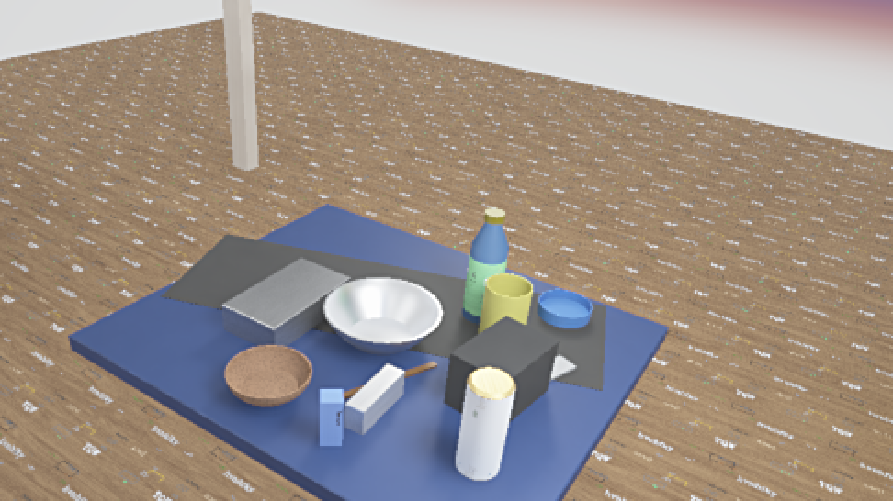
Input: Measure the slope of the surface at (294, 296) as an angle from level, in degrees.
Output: 0
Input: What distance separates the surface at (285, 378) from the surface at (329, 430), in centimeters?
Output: 13.9
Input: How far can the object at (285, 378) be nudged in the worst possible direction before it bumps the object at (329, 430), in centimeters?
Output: 5.0
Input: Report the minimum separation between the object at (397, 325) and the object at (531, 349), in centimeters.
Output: 7.7
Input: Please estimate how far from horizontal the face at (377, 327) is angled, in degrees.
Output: 0
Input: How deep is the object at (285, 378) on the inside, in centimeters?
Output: 2.7
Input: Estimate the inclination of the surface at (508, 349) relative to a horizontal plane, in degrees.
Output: 0
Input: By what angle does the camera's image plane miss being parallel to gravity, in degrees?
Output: 28
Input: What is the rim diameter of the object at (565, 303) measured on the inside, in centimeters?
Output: 8.2
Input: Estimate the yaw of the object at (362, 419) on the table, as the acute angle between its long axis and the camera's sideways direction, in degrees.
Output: 62
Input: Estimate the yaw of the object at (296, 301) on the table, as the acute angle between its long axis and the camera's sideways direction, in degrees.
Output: 60
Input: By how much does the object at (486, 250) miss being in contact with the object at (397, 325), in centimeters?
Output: 5.9
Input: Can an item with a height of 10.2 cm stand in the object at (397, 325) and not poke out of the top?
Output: no
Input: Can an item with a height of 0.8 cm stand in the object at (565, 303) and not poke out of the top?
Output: yes
